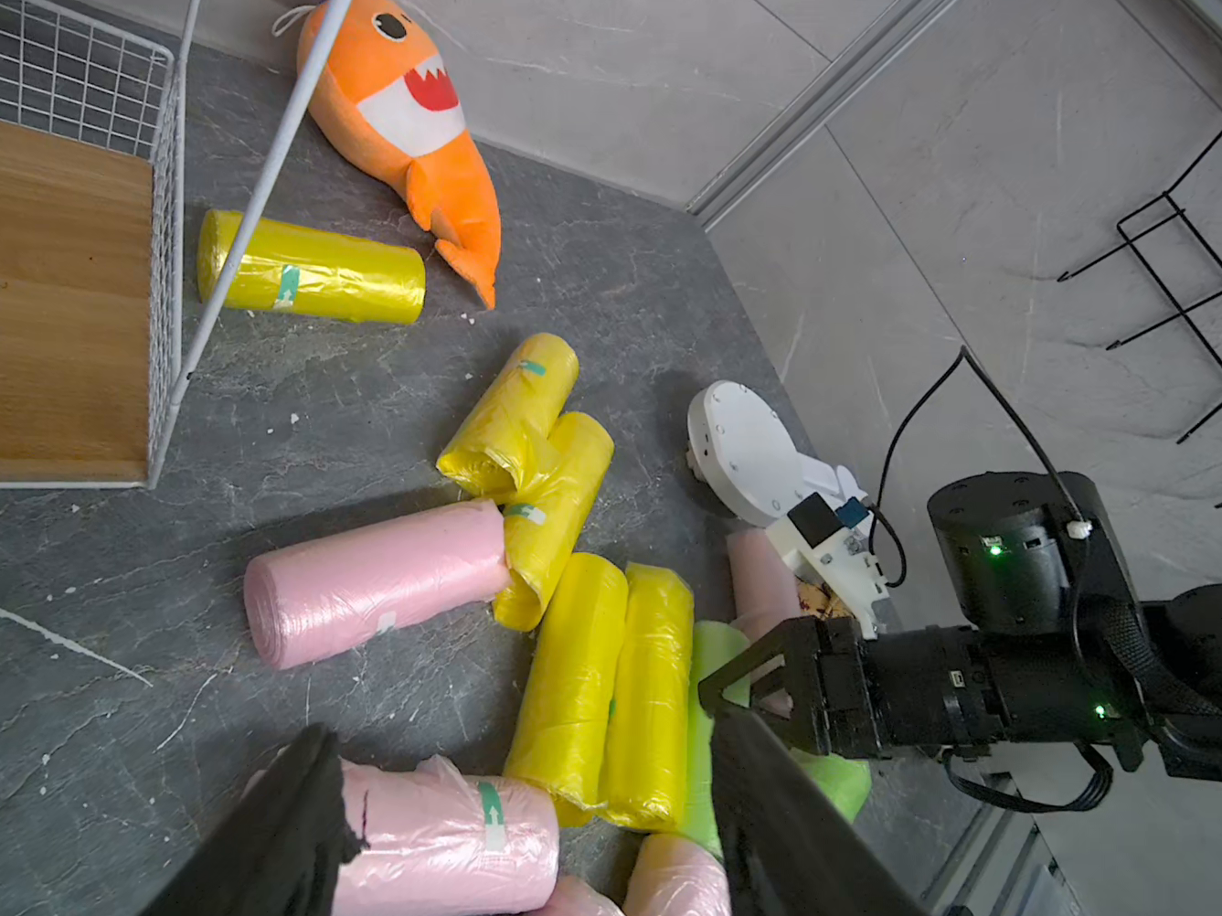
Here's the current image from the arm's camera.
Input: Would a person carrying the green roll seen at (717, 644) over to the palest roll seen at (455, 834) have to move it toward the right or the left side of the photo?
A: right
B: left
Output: B
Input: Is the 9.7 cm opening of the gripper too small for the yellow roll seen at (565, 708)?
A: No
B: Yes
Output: A
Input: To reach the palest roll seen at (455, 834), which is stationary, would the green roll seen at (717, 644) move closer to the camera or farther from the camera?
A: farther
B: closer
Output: B
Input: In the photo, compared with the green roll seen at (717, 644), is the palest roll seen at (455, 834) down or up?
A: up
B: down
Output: B
